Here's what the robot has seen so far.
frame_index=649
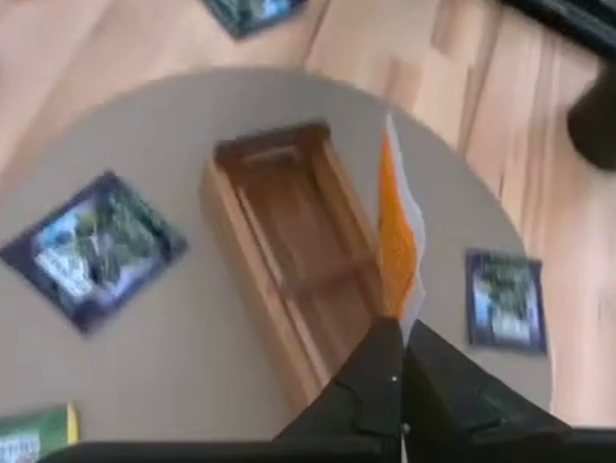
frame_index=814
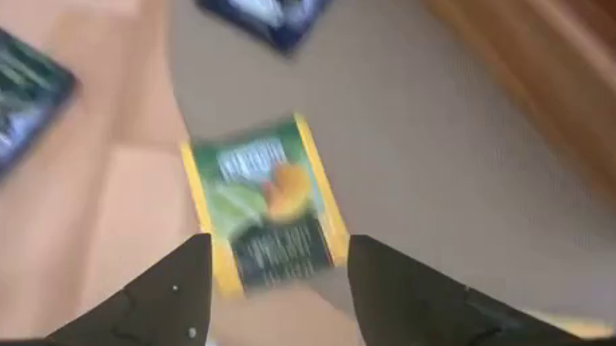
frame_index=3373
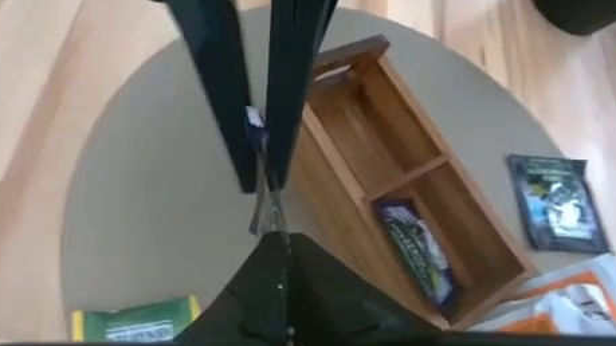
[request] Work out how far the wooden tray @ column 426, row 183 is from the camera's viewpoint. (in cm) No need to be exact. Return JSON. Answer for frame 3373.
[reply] {"result_cm": 26}
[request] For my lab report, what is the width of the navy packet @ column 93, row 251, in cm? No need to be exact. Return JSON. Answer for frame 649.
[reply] {"result_cm": 7}
